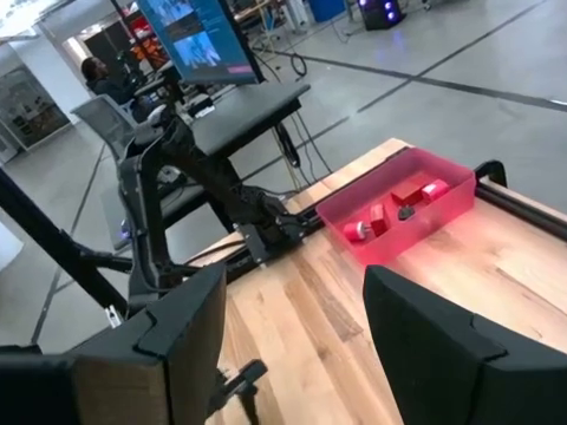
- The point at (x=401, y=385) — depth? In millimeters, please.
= 85
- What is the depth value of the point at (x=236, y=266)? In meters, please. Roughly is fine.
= 0.85
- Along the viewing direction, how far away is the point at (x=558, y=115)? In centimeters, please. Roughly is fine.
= 215
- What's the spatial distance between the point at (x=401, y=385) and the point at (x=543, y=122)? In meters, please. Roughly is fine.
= 2.54
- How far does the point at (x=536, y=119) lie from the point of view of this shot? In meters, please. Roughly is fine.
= 2.19
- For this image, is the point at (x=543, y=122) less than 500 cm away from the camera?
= Yes
